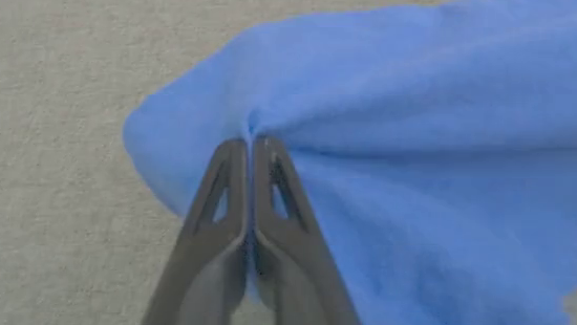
**How far are the surface at (69,25) and the surface at (68,237) from each other?**
143 mm

**Measure how far the surface at (44,323) and the surface at (13,22) are from each other.**
201 mm

**How far does the surface at (44,323) lie from the point of view of this shot?**
220 mm

**Would you say the surface at (132,230) or the surface at (13,22) is farther from the camera?**
the surface at (13,22)

**Need the closer of the surface at (156,61) and the surface at (68,237) to the camera.**
the surface at (68,237)

**How distant is the surface at (114,247) from the surface at (132,230)?**
11 mm

**Is the surface at (114,247) nearer than 500 mm to the camera or not?**
yes

